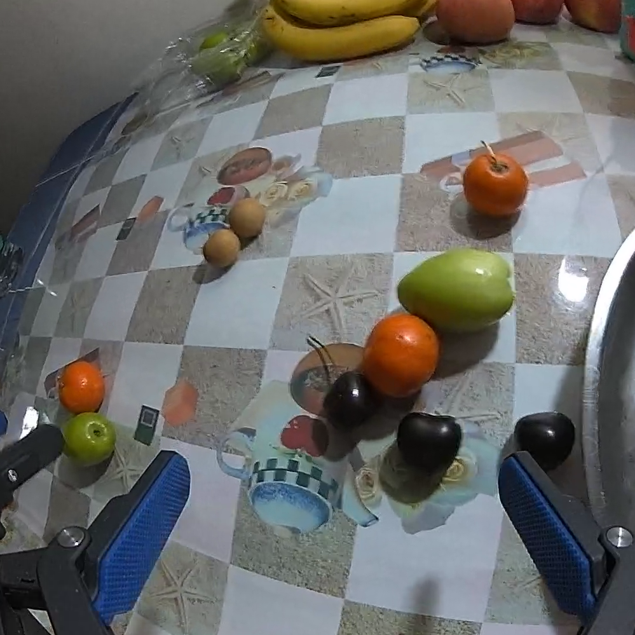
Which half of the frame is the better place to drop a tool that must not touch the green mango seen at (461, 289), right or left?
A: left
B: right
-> A: left
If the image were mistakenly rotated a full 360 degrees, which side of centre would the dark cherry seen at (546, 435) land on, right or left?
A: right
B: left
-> A: right
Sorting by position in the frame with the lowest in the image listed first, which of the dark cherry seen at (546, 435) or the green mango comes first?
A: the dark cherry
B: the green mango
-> A: the dark cherry
